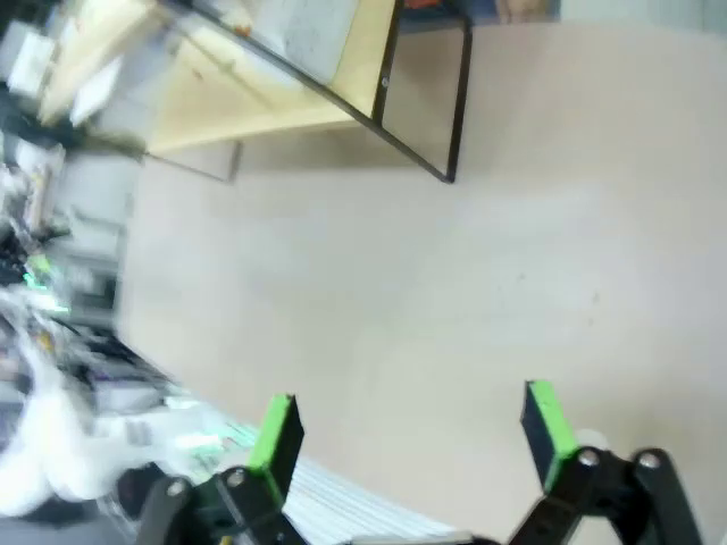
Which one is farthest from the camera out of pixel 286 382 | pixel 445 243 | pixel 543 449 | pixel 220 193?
pixel 220 193

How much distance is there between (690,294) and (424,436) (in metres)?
0.317

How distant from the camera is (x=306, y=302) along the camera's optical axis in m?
0.555

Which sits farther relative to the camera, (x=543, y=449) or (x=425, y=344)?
(x=425, y=344)

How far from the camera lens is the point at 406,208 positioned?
474 millimetres

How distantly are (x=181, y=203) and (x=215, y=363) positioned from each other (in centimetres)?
34.9

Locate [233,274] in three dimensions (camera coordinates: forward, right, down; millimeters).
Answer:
(657, -218, -10)

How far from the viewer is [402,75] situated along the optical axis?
49.0cm

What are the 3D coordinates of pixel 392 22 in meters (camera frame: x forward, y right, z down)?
(0.307, 0.024, -0.225)

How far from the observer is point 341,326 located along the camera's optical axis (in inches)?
20.35

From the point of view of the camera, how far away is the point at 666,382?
293mm

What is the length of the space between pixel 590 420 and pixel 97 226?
2.914m

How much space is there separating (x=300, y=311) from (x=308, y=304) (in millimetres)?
18

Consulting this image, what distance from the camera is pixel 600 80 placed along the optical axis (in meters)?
0.345

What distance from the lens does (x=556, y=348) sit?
14.26 inches

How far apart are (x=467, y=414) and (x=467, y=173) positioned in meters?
0.262

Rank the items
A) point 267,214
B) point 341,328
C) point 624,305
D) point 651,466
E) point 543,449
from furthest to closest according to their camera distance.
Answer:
point 267,214, point 341,328, point 624,305, point 543,449, point 651,466

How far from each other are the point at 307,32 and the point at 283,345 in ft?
1.367

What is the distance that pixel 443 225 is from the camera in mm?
444

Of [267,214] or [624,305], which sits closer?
[624,305]

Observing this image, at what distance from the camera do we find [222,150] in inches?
28.07

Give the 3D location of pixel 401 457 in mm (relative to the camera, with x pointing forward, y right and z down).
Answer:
(449, 43, 207)
